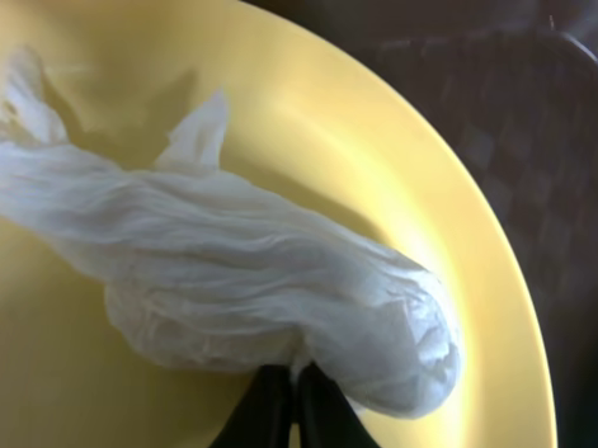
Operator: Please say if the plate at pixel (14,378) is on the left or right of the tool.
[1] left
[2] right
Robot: 1
